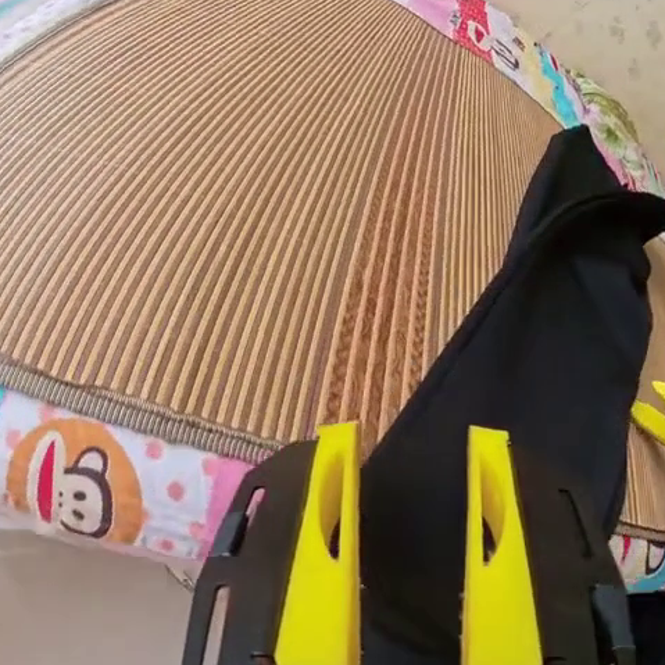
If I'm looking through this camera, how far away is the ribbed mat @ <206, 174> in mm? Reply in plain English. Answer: In camera coordinates, the ribbed mat @ <206, 174> has a depth of 304 mm.
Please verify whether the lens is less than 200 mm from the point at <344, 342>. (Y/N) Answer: N.
